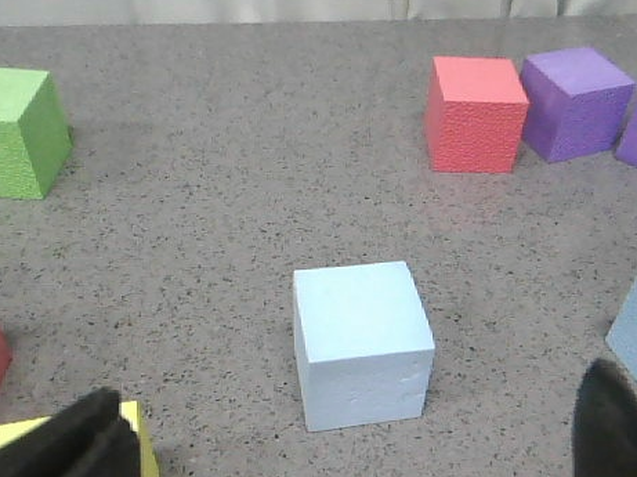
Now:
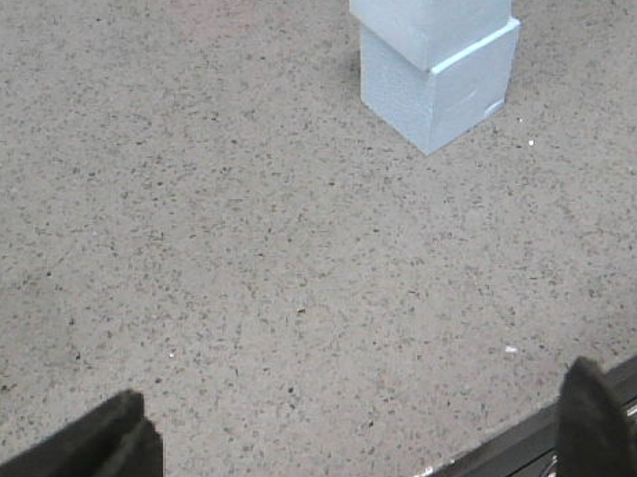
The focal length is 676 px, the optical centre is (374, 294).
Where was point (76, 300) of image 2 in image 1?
[296, 473]
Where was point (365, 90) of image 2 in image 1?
[614, 333]
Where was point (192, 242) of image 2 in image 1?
[417, 445]
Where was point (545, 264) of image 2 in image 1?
out of view
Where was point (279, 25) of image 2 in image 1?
[531, 244]
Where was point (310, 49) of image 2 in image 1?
[558, 275]
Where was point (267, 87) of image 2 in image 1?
[511, 303]
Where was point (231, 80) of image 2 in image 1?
[478, 287]
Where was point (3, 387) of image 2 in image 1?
out of view
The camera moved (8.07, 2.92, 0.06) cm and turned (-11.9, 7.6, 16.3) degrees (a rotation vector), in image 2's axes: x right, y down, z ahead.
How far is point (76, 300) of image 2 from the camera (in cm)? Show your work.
Match in image 1: (296, 473)
Lens distortion: small
With the camera's turn undone = (296, 473) rotated by (11.9, -7.6, -16.3) degrees = (242, 359)
Parallax in x = 242 - 76 = 166 px
Pixels from centre = 242 - 374 = -132 px
Depth = (focal length * move right - pixels from centre * move ahead) / parallax = (676 * 8.07 - (-132) * 0.06) / 166 = (5455.32 - (-7.92)) / 166 = 5463.24 / 166 = 32.9 cm
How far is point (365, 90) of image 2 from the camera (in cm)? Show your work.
Match in image 1: (614, 333)
Lens distortion: small
With the camera's turn undone = (614, 333) rotated by (11.9, -7.6, -16.3) degrees = (503, 139)
Parallax in x = 503 - 365 = 138 px
Pixels from centre = 503 - 374 = 129 px
Depth = (focal length * move right - pixels from centre * move ahead) / parallax = (676 * 8.07 - 129 * 0.06) / 138 = (5455.32 - 7.74) / 138 = 5447.58 / 138 = 39.5 cm
